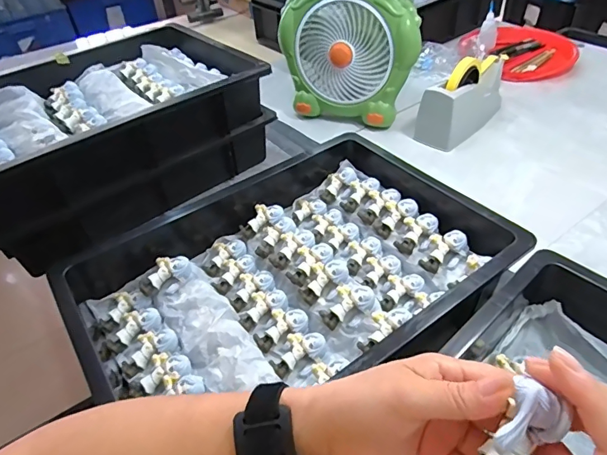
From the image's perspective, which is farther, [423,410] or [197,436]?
[197,436]

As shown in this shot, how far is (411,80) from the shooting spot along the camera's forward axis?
3.253 feet

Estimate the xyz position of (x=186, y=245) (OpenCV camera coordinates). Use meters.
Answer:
(-0.156, 0.024, 0.571)

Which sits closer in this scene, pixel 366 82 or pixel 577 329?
pixel 577 329

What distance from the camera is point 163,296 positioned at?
51.9 centimetres

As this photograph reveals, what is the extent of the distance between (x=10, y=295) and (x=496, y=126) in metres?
1.85

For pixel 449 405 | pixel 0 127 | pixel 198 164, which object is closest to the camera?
pixel 449 405

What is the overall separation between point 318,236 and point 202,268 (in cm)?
16.1

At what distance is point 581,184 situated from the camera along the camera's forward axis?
663mm

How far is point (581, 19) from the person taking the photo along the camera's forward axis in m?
2.16

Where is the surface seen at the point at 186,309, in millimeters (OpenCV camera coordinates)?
(-136, 95, 497)

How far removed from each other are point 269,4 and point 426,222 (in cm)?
96.5

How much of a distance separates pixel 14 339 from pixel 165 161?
4.760 ft

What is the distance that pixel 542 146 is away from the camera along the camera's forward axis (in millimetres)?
751

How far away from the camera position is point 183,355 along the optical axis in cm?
45.1

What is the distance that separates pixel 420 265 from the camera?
0.52 metres

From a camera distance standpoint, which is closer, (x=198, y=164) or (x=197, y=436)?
(x=197, y=436)

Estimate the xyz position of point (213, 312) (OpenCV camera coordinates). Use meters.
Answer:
(-0.102, 0.097, 0.485)

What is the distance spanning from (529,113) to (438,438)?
0.75 metres

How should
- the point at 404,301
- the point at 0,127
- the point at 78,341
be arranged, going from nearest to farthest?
1. the point at 78,341
2. the point at 404,301
3. the point at 0,127

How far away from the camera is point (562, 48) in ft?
3.31

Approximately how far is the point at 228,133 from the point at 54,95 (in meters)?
0.37

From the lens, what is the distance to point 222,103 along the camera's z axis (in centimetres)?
62.9
